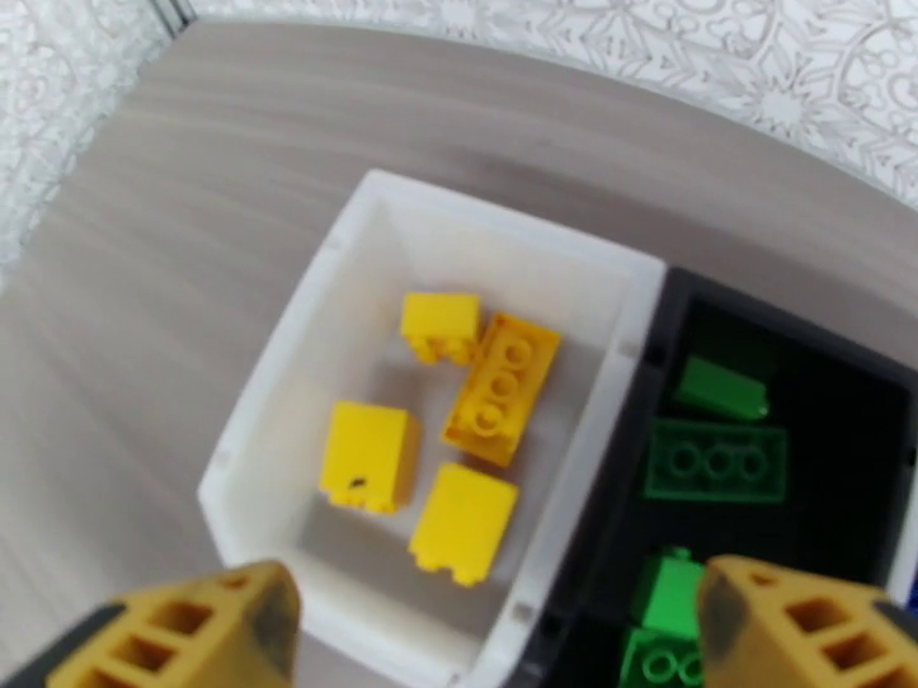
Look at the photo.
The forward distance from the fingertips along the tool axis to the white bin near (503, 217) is 13 cm.
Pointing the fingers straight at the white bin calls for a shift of 0 cm to the left and 3 cm up.
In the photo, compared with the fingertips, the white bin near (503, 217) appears higher.
